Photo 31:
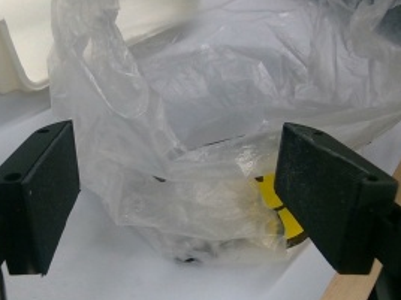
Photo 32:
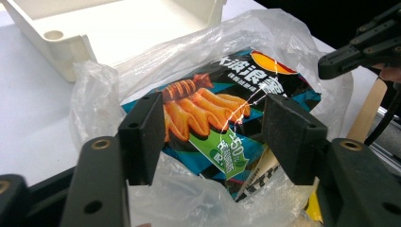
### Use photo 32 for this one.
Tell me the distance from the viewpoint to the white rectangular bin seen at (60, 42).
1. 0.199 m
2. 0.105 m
1

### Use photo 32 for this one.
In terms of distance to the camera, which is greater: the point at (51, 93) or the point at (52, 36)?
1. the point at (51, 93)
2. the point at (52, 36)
1

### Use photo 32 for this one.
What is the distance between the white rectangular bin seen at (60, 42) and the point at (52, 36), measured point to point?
0.013 m

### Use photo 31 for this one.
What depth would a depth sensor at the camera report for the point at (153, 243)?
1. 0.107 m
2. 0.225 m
2

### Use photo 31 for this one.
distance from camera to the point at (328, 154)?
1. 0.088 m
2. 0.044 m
1

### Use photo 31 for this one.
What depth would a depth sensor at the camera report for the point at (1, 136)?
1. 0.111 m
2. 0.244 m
2

